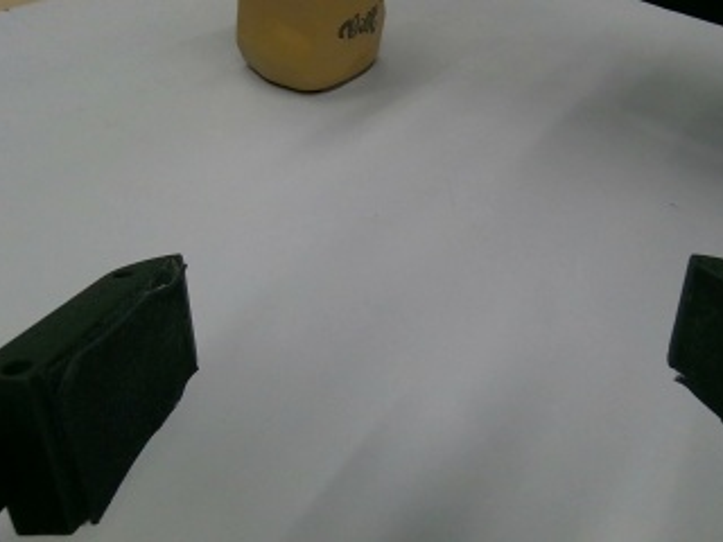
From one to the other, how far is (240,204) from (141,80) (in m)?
0.117

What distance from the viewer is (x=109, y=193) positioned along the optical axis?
0.212 m

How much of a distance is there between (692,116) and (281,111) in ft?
0.822

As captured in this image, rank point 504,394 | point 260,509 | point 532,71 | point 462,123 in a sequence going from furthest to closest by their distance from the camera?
point 532,71
point 462,123
point 504,394
point 260,509

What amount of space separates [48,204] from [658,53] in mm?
401

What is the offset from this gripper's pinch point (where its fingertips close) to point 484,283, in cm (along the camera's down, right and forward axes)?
(0.3, 3.0, 8.0)

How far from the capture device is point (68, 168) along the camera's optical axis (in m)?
0.221

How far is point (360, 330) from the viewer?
17.3cm

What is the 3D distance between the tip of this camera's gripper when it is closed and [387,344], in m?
0.065

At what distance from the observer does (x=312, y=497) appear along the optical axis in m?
0.136

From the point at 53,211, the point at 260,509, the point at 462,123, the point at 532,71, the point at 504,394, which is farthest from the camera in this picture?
the point at 532,71

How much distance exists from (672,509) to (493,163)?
0.165 meters

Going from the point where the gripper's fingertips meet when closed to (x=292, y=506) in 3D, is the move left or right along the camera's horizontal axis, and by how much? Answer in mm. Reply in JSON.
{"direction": "left", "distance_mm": 37}

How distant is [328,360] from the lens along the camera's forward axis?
6.49 inches

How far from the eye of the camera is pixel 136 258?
0.621ft

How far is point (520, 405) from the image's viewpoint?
0.515ft

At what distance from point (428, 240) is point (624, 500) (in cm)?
11.5

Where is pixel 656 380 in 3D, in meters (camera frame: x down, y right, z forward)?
(0.039, 0.104, 0.165)

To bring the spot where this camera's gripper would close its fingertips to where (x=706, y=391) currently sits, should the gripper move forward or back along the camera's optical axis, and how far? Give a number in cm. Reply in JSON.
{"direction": "back", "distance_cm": 2.8}

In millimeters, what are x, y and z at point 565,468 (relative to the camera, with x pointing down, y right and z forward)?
(60, 62, 144)

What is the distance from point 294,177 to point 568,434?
154 mm

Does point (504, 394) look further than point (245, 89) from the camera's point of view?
No

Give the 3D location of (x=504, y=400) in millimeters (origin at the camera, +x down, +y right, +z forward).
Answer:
(43, 47, 158)

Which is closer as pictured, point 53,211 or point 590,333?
point 590,333

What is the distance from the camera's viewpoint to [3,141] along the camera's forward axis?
230mm

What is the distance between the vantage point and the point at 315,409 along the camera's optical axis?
153 mm

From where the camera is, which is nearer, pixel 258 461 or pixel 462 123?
pixel 258 461
